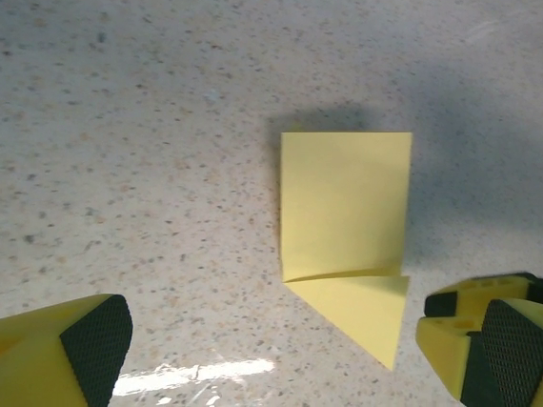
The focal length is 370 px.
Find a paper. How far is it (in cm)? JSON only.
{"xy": [344, 185], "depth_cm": 24.9}
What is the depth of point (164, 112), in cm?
20.8
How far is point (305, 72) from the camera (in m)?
0.26
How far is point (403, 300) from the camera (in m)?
0.27
